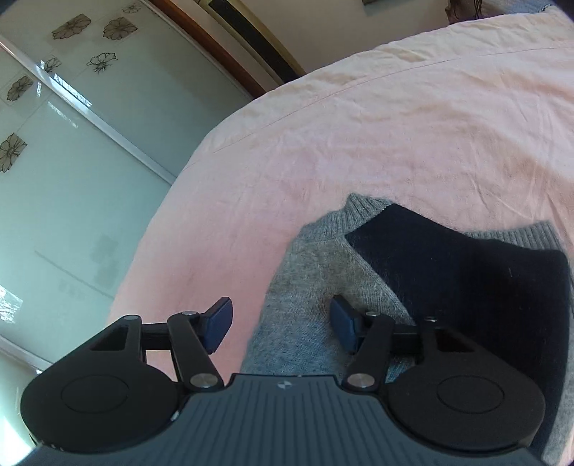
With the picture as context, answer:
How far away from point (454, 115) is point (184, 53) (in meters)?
1.30

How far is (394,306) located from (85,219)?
0.84 meters

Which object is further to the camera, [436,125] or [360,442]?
[436,125]

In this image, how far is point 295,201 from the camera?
0.907 ft

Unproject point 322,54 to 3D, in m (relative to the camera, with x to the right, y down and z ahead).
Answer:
(0.184, -0.875, 1.033)

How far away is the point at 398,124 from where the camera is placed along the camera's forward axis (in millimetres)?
235

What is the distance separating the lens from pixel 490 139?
157 millimetres

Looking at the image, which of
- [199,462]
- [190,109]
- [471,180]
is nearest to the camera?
[199,462]

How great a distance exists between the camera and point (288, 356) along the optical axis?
0.424 feet

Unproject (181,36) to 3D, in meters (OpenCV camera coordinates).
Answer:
(-0.516, -1.027, 0.984)

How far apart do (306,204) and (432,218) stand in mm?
127

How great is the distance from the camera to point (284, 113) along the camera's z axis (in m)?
0.42

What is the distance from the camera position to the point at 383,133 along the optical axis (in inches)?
9.58

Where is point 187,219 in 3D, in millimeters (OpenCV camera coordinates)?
(-164, -34, 434)

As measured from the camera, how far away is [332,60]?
3.428 ft

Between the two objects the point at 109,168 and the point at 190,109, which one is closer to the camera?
the point at 109,168

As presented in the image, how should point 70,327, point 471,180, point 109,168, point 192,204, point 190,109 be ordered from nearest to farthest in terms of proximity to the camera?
point 471,180, point 192,204, point 70,327, point 109,168, point 190,109

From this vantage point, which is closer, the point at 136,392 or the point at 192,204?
the point at 136,392

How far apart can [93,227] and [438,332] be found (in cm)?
86.6

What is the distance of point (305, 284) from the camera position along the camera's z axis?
0.489 feet

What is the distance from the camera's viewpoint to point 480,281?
0.10 m

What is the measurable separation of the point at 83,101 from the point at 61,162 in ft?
0.82

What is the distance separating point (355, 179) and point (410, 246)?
134mm
